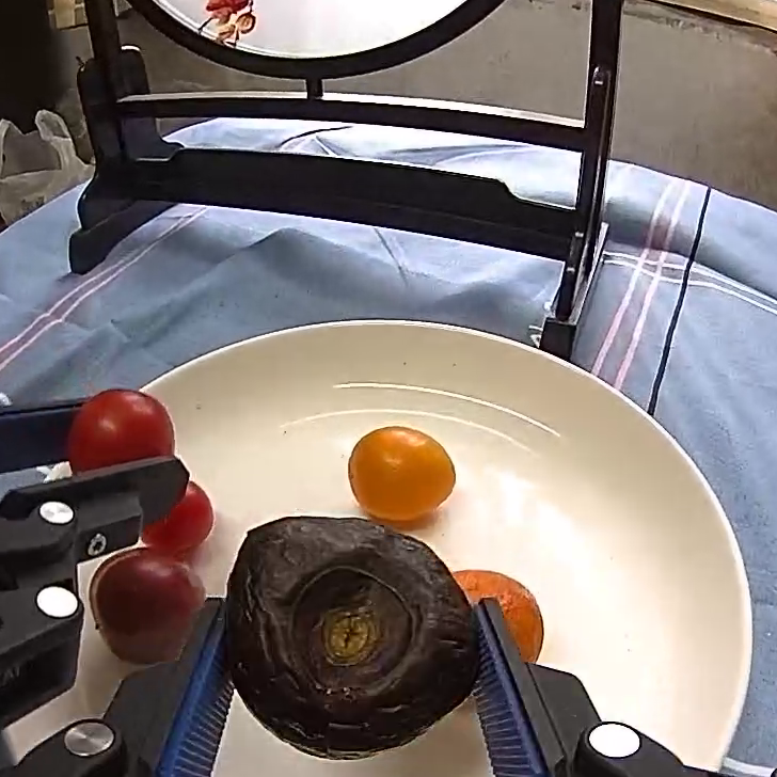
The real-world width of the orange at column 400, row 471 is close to 4 cm.
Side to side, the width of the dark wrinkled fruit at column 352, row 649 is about 4 cm.
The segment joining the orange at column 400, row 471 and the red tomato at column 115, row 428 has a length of 11 cm.
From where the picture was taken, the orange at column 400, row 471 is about 23 cm away.
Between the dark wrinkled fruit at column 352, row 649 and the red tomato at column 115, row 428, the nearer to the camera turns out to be the dark wrinkled fruit.
